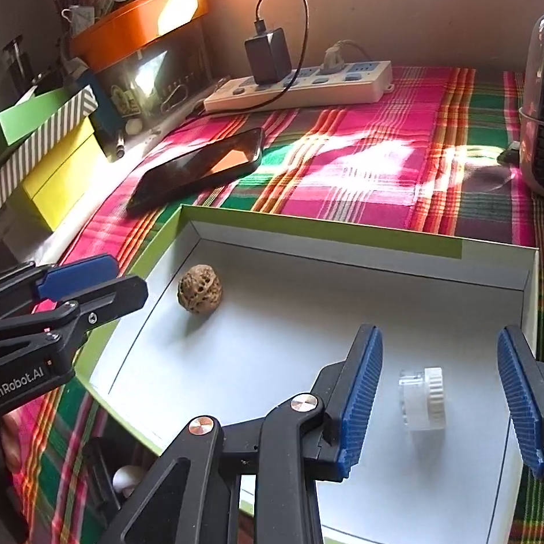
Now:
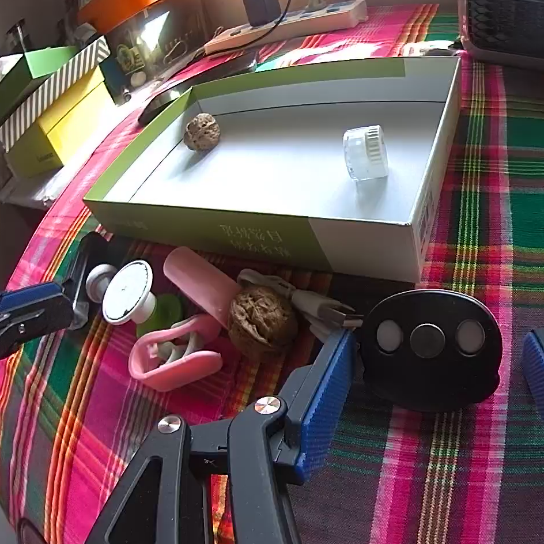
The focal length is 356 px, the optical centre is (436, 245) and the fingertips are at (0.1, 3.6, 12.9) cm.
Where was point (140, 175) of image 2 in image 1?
[125, 343]
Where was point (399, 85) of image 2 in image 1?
[453, 263]
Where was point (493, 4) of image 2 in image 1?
out of view
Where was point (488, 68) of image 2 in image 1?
out of view
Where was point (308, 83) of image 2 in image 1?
[333, 242]
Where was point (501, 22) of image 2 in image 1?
out of view
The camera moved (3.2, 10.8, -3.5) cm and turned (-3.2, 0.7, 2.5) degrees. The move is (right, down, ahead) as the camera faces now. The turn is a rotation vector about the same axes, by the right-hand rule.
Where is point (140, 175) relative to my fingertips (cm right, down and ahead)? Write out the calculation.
In image 1: (125, 343)
Lens distortion: too large to triangulate
Depth: about 20.2 cm
Right of the camera: about -23.2 cm
Down from the camera: about -5.5 cm
From the fingertips = (right, down, depth) - fingertips = (-23.2, -5.5, 20.2) - (0.1, 3.6, 12.9) = (-23.3, -9.1, 7.3) cm
Between the fingers? no
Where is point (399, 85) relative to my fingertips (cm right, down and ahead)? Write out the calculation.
In image 1: (453, 263)
Lens distortion: too large to triangulate
Depth: about 22.2 cm
Right of the camera: about -2.5 cm
Down from the camera: about -10.8 cm
From the fingertips = (right, down, depth) - fingertips = (-2.5, -10.8, 22.2) - (0.1, 3.6, 12.9) = (-2.6, -14.4, 9.3) cm
Between the fingers? no
